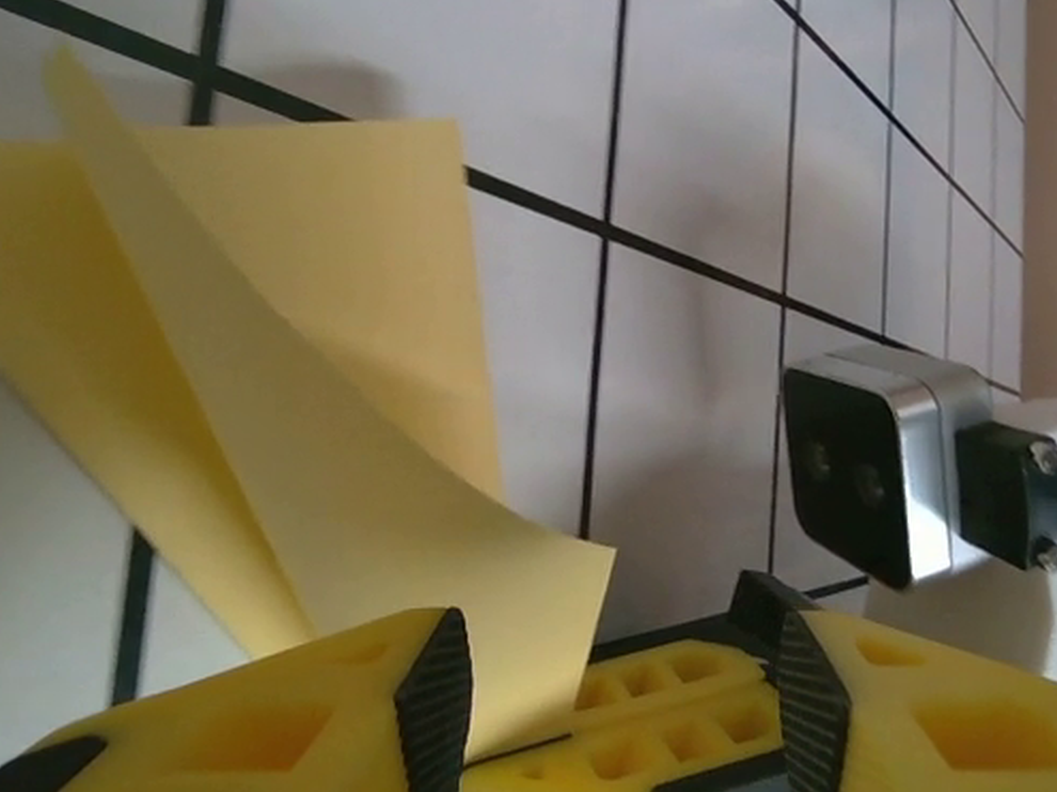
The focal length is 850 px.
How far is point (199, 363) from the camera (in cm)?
11.3
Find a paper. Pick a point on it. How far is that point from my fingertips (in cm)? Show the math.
Where the fingertips would meet: pixel (625, 647), depth ~ 9.4 cm
Paper: pixel (282, 272), depth ~ 13.3 cm
Ahead = object depth - fingertip depth = 13.3 - 9.4 = 3.9 cm
Right of the fingertips ~ -5.3 cm
Down from the fingertips ~ -4.5 cm
Total distance = sqrt(ahead**2 + right**2 + down**2) = sqrt(3.9**2 + (-5.3)**2 + (-4.5)**2) = 8.0 cm
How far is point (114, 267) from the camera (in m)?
0.112
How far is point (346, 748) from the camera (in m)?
0.063
